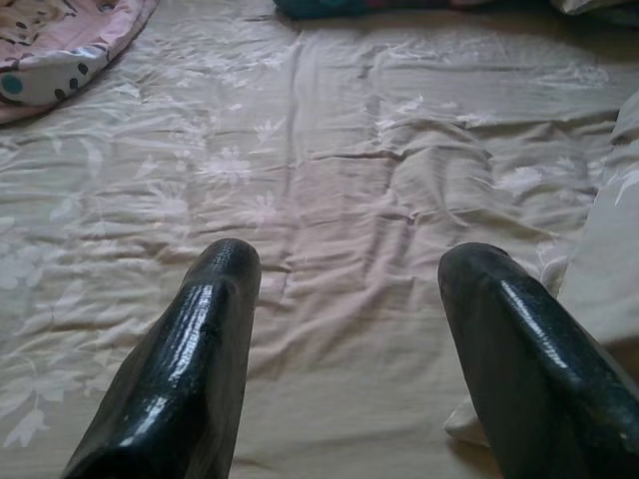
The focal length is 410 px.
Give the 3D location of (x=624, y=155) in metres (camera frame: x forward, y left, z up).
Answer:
(0.492, -0.384, 0.107)

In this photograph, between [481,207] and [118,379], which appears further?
[481,207]

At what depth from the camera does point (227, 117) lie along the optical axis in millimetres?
657

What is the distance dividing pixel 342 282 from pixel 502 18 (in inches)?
31.72

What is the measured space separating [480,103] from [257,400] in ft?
1.936

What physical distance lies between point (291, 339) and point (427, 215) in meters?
0.235

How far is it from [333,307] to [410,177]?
23.6 cm

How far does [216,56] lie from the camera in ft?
2.630

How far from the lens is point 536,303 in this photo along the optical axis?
0.222 feet

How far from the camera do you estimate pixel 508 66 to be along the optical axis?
2.463 feet

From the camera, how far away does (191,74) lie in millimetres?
754

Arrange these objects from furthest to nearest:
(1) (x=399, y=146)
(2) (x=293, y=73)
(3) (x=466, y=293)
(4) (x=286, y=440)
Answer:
1. (2) (x=293, y=73)
2. (1) (x=399, y=146)
3. (4) (x=286, y=440)
4. (3) (x=466, y=293)

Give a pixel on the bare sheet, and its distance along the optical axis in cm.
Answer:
[340, 229], 48.4 cm

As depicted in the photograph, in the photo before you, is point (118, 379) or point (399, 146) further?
point (399, 146)

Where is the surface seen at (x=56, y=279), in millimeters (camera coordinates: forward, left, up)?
(438, 290, -44)

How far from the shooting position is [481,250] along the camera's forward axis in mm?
91

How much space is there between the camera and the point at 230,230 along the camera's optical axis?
0.487 meters

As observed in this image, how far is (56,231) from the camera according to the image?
1.597 feet
